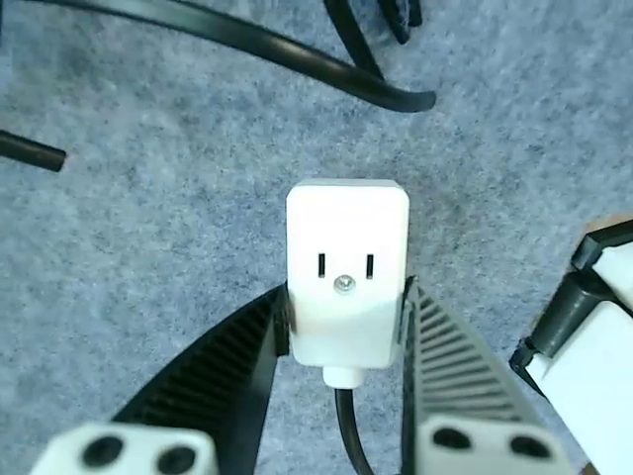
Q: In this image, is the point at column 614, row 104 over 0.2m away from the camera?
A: nope
